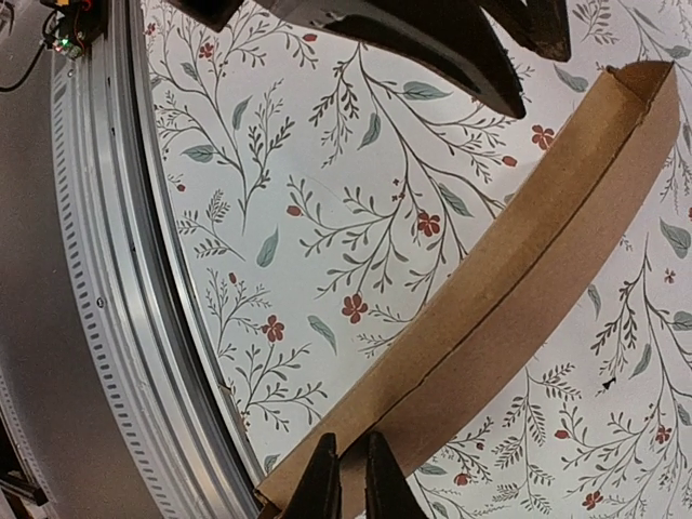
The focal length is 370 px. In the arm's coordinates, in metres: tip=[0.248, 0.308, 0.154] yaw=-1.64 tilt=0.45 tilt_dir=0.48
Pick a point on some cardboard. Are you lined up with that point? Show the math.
Cardboard: at (548, 243)
Where the gripper would land: (362, 424)
Offset right in the picture ≈ 0.053 m
Offset up in the picture ≈ 0.055 m
Picture right, in the arm's axes = (cos(yaw), sin(yaw)) = (cos(-1.64), sin(-1.64)) = (-0.069, -0.998)
Picture up, in the arm's axes = (-sin(yaw), cos(yaw)) = (0.998, -0.069)
Move = offset right * picture right + offset up * picture up = 0.053 * (-0.069, -0.998) + 0.055 * (0.998, -0.069) = (0.051, -0.057) m
Goal = tip + move = (0.248, 0.308) + (0.051, -0.057) = (0.299, 0.251) m
Length of the move = sqrt(0.051^2 + (-0.057)^2) = 0.076 m
Lined up (within 0.02 m)? 0.076 >= 0.02, so no
